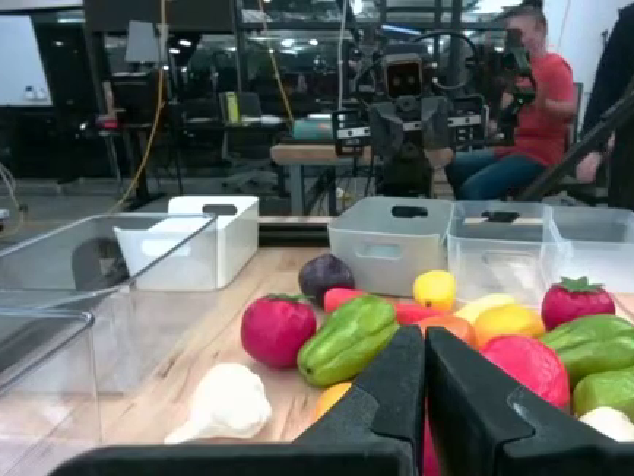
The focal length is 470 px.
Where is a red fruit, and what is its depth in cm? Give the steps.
Position in the image: (576, 300)
Opposite edges: (541, 308), (606, 291)
Span in pixels = √((606 - 541)² + (308 - 291)²) = 67 px
Actual span ≈ 6.0 cm
Depth = focal length · actual span / span in pixels = 470 · 6.0 / 67 = 42.1 cm
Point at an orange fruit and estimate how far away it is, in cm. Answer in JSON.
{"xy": [506, 320], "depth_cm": 42.1}
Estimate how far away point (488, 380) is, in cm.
7.6
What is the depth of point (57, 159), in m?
4.031
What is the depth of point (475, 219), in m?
0.720
